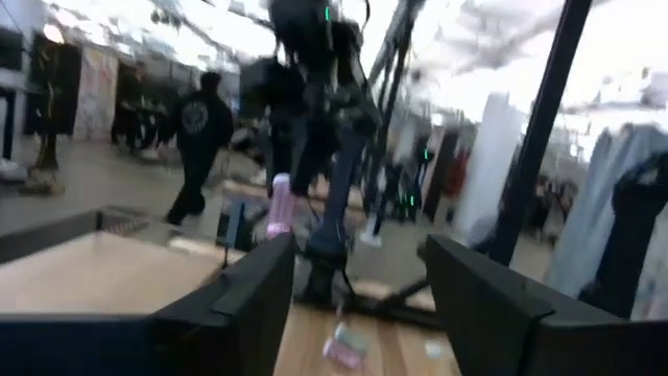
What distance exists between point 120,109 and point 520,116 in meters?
6.059

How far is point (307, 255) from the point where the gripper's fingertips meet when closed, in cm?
62.9

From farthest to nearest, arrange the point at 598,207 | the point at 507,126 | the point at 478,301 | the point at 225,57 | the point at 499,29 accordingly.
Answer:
1. the point at 225,57
2. the point at 507,126
3. the point at 499,29
4. the point at 598,207
5. the point at 478,301

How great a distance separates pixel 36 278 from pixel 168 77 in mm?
5839

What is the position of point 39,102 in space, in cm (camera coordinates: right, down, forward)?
(-346.9, -102.7, 390.5)

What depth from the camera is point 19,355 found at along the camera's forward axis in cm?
3.4

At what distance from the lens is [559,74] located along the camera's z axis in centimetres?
62.0

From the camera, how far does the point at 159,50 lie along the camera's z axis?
205.55 inches

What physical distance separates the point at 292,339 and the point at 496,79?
4801 millimetres

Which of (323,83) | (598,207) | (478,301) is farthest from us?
(598,207)

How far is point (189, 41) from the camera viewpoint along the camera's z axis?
514.7cm

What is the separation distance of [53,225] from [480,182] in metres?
4.903

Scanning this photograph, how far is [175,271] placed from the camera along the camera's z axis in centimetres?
42.9

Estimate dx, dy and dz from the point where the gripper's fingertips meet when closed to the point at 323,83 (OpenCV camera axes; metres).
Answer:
(-0.024, -0.131, 0.243)

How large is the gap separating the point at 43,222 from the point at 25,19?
2953 millimetres

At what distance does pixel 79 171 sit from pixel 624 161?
18.557 ft

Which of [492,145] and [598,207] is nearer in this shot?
[598,207]

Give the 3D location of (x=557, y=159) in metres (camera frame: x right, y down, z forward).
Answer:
(2.897, -0.413, 4.379)

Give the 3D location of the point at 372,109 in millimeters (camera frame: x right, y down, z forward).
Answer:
(43, -97, 404)

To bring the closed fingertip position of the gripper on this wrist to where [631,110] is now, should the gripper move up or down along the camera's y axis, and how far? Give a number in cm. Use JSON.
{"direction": "up", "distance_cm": 86.2}

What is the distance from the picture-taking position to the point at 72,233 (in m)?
2.676

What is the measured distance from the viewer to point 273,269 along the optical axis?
7.9cm

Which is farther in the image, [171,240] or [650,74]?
[650,74]

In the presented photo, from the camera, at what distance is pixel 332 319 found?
27.20 inches

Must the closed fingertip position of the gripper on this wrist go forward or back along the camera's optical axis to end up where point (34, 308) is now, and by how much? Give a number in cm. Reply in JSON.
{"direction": "forward", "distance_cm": 19.7}

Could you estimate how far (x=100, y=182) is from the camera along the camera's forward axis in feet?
13.542

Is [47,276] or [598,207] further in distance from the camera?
[598,207]
